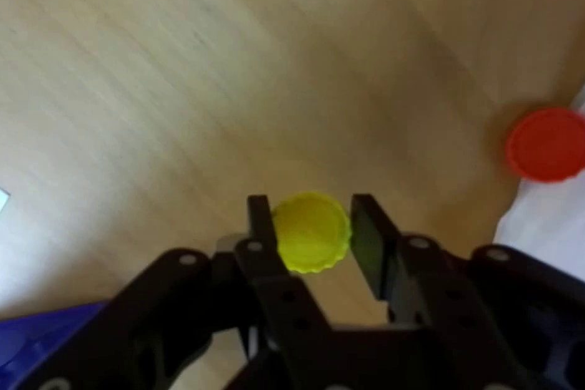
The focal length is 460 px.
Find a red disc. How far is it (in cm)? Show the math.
Position in the image: (552, 145)
Edges: (551, 107), (551, 183)
Span in pixels = 183 - 107 = 76 px
Physical span ≈ 3.1 cm
Distance from the camera = focal length × physical span / span in pixels = 460 × 3.1 / 76 = 18.8 cm
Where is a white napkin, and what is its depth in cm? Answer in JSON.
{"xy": [564, 221], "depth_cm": 20.3}
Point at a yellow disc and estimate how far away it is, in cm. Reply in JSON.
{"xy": [312, 234], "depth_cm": 16.1}
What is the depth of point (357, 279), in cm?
22.3
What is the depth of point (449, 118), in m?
0.19
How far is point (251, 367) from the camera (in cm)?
8.7
